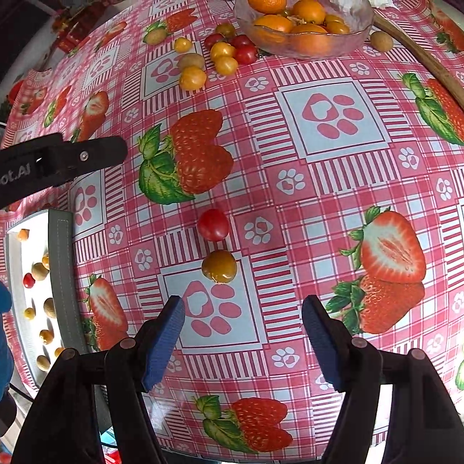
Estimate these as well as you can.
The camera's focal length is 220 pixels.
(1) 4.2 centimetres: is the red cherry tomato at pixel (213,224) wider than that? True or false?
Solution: False
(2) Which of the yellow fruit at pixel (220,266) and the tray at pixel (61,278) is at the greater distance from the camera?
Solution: The tray
